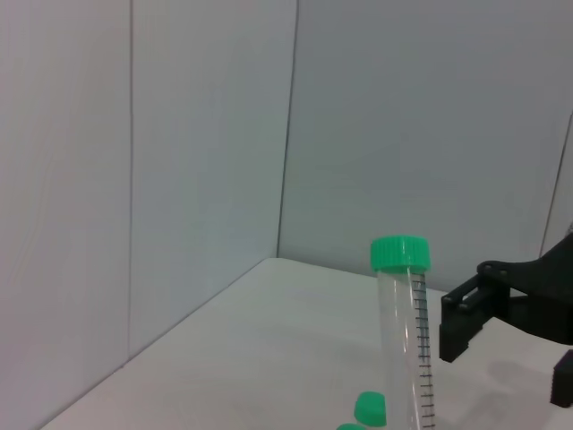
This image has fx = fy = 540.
### what is distance of point <15, 184> to the camera
approx. 38.8 centimeters

### depth from camera for point <371, 58>
approx. 80.9 centimeters

### Along the viewing direction, how far away is point <502, 338>?
approx. 69.7 centimeters

### Which is farther from the spot the photo was taken from, point <442, 49> or point <235, 63>?
point <442, 49>

